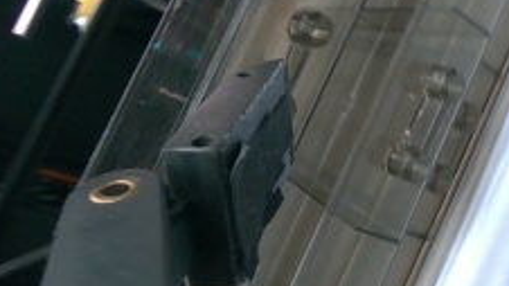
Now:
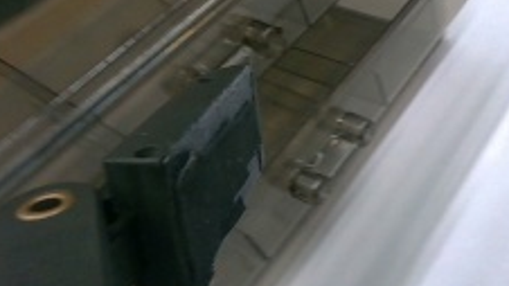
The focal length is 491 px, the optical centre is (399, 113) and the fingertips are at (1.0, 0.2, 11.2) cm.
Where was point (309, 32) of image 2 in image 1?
out of view
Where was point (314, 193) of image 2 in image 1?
[406, 169]
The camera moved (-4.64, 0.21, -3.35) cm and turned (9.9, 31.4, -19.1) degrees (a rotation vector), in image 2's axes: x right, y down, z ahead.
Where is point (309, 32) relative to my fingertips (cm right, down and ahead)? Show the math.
Match in image 1: out of view, so can't triangulate
Depth ~ 17.8 cm
Right of the camera = (x - centre x) * depth / focal length = (309 - 399) * 17.8 / 491 = -3.3 cm
Down from the camera = (y - centre y) * depth / focal length = (32 - 113) * 17.8 / 491 = -2.9 cm
From the fingertips = (right, down, depth) - fingertips = (-3.3, -2.9, 17.8) - (1.0, 0.2, 11.2) = (-4.3, -3.1, 6.6) cm
If I closed now, would that point be between the fingertips? no
